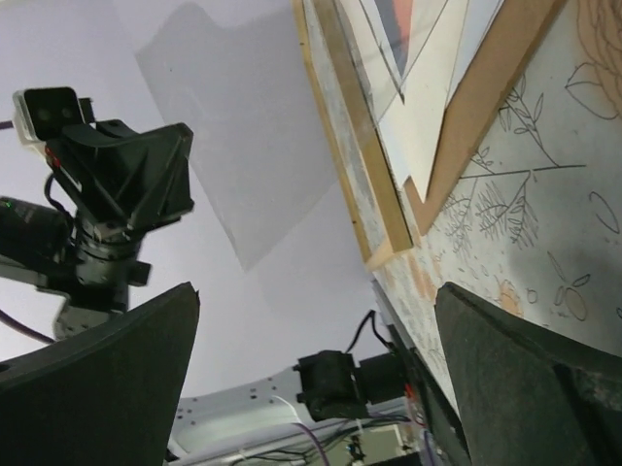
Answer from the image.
How far back from the lens is the counter at column 602, row 291? Report lengths in millimeters. Format: JSON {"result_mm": 100}
How far back from the lens is point column 506, row 24? Report lengths in millimeters. Format: JSON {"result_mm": 103}
How far back from the lens is point column 501, row 33? Report lengths in millimeters. Format: JSON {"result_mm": 107}
How far back from the lens is point column 12, row 29? Report lengths in millimeters. Format: JSON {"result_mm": 784}
